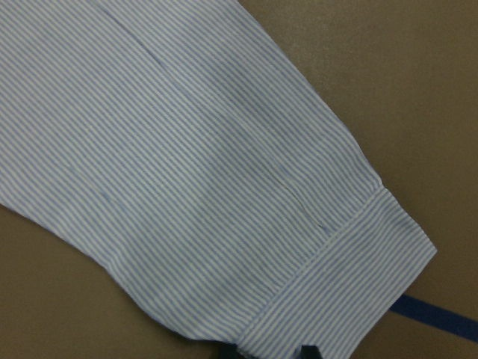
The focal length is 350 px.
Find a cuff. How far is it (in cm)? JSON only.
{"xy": [332, 302], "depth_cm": 16.3}
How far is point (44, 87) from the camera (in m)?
0.169
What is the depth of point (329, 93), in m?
0.179
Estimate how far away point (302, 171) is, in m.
0.172
